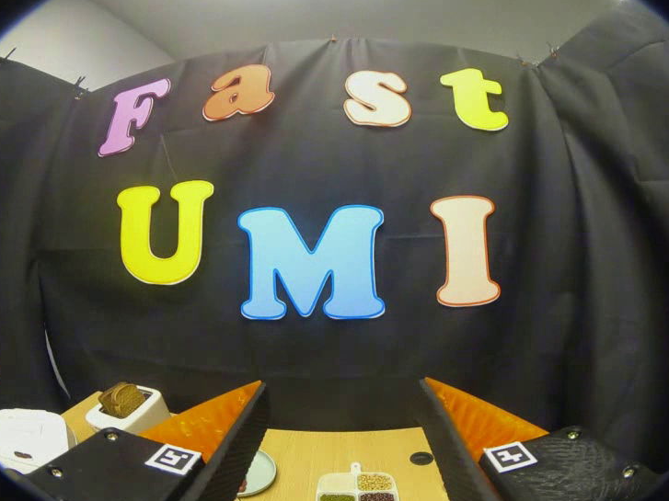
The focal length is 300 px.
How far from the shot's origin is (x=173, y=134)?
2.296 ft

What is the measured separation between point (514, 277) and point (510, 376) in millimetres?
290

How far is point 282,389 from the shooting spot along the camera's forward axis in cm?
63.0

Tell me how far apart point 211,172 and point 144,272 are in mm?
345

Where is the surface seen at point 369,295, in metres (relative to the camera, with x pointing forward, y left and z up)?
(0.639, -0.077, -0.112)

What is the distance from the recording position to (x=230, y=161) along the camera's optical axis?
0.687m

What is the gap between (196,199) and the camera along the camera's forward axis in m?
0.678

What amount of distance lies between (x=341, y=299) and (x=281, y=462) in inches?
17.90

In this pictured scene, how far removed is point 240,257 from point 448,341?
1.753 feet

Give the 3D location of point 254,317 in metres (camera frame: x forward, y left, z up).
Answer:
(0.645, 0.184, -0.173)

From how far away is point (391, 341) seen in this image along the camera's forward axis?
2.073ft

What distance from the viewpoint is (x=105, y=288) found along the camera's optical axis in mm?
656

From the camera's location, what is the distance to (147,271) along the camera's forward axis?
661mm

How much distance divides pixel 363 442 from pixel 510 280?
0.568 meters

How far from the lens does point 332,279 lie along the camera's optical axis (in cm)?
65.0

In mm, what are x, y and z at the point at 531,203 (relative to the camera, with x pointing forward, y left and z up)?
(637, -509, 143)

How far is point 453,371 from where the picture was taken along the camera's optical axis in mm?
618

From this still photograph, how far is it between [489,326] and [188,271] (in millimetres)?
749
